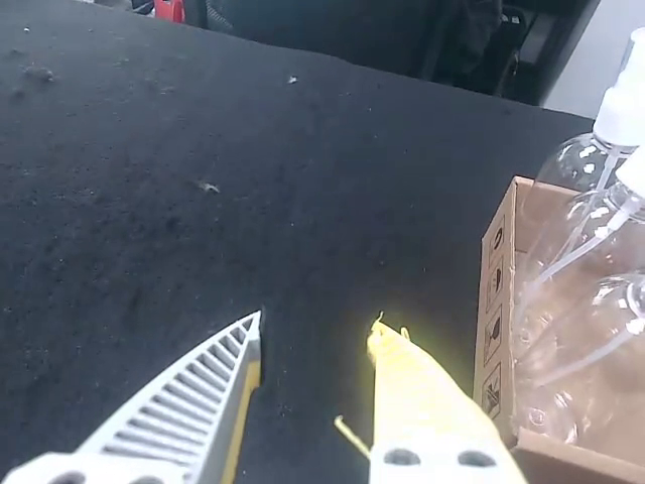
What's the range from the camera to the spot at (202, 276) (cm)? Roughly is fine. 26
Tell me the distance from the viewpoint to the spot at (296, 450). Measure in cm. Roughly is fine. 21
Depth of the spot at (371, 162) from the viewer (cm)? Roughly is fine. 35
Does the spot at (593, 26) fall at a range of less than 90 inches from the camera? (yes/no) yes
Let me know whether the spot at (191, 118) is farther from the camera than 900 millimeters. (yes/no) no
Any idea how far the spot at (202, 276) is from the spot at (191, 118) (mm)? 156
